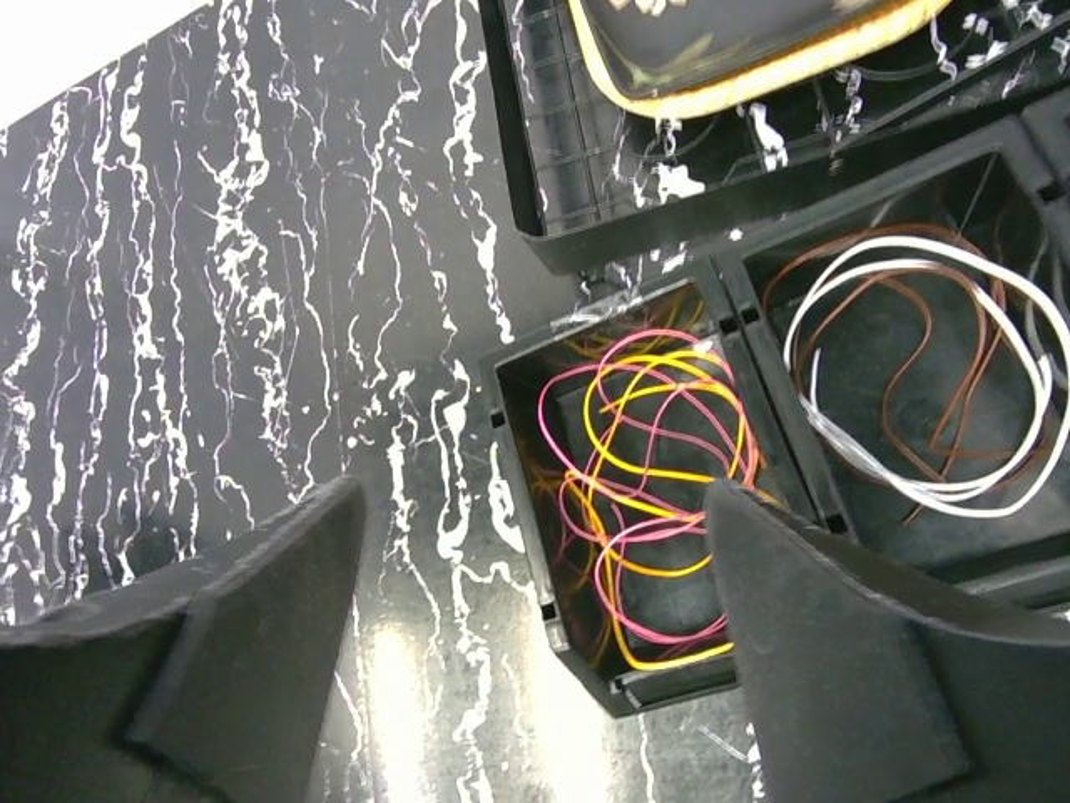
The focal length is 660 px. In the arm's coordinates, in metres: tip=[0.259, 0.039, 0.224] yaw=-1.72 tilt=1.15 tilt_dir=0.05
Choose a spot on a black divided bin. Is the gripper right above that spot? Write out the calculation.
Black divided bin: pixel (987, 188)
Where the gripper would land: (692, 530)
Error right in the image ≈ 0.133 m
Error up in the image ≈ 0.131 m
Image right, in the arm's axes = (cos(yaw), sin(yaw)) = (cos(-1.72), sin(-1.72)) = (-0.149, -0.989)
Image up, in the arm's axes = (-sin(yaw), cos(yaw)) = (0.989, -0.149)
Move = error right · image right + error up · image up = 0.133 · (-0.149, -0.989) + 0.131 · (0.989, -0.149) = (0.110, -0.151) m
New position = tip + move = (0.259, 0.039) + (0.110, -0.151) = (0.369, -0.112) m
Distance to move = √(0.110² + (-0.151)²) = 0.187 m
Lined up (within 0.02 m)? 0.187 ≥ 0.02, so no
